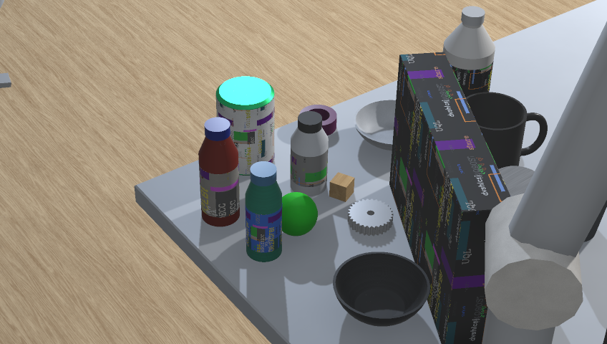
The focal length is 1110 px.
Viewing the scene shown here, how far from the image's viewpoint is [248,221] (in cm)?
128.6

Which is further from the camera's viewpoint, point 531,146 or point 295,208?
point 531,146

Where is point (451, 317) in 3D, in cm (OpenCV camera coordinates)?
(15.5, 15.2, 116.9)

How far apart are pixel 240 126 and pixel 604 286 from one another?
1.571ft

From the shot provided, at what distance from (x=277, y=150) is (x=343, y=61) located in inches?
54.66

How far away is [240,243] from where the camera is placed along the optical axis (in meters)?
1.337

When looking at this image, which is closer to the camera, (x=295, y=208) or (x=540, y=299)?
(x=540, y=299)

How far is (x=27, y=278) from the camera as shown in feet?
7.180

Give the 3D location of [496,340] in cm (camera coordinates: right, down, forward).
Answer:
(18.3, 15.9, 105.5)

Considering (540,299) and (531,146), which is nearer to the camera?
(540,299)

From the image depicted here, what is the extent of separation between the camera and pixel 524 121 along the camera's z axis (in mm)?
1385

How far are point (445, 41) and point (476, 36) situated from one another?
4.7 cm

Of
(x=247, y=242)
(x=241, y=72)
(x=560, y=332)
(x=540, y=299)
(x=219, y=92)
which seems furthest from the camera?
(x=241, y=72)

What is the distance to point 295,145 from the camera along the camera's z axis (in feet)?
4.505

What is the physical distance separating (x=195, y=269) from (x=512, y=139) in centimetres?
98.5

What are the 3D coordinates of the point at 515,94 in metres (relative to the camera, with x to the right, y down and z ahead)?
(0.306, -0.112, 1.606)

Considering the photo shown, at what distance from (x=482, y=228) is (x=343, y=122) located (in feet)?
1.560

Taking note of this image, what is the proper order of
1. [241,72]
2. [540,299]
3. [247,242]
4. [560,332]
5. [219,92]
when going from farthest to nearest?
1. [241,72]
2. [219,92]
3. [247,242]
4. [560,332]
5. [540,299]

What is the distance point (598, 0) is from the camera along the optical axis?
183.4 cm

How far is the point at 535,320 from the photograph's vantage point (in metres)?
1.002

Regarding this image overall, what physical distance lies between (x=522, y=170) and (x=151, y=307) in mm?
1076

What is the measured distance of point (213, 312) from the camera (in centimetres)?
212.1

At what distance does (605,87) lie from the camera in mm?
871
